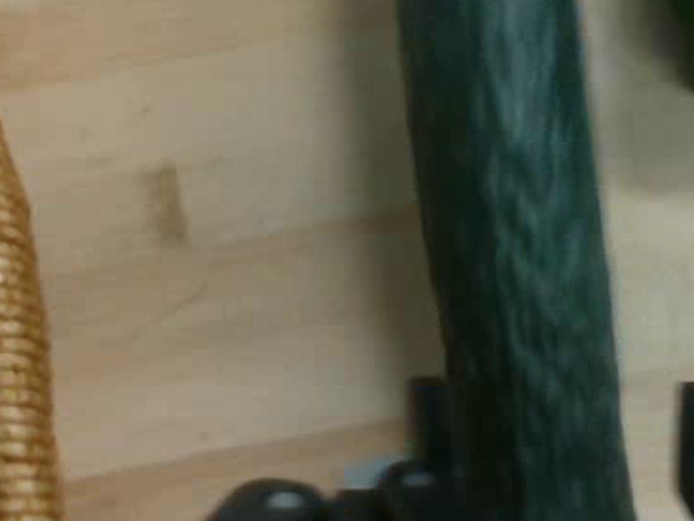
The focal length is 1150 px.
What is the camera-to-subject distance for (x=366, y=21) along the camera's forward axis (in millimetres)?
269

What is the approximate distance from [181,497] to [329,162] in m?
0.081

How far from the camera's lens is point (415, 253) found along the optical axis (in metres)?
0.257

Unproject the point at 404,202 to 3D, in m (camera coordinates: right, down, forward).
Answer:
(0.013, -0.013, 0.259)

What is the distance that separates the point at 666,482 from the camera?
0.241 m

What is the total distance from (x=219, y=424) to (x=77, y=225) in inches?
2.25

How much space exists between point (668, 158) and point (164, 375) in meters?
0.122

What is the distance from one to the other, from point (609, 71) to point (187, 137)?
9.8 cm

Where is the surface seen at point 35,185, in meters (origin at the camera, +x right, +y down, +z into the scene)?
(-0.072, -0.017, 0.269)

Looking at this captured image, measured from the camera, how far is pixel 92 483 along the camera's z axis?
0.253 meters

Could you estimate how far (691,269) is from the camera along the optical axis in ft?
0.819

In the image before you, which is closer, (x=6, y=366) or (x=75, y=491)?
(x=6, y=366)

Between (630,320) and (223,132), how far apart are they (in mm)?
101

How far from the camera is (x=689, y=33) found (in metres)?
0.256

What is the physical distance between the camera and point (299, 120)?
0.871ft

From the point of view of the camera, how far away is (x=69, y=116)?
0.271 meters

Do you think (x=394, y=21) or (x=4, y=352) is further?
(x=394, y=21)

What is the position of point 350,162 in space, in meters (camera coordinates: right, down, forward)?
(0.001, -0.022, 0.262)

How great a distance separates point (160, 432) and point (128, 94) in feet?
0.261

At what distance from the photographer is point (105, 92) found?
272mm
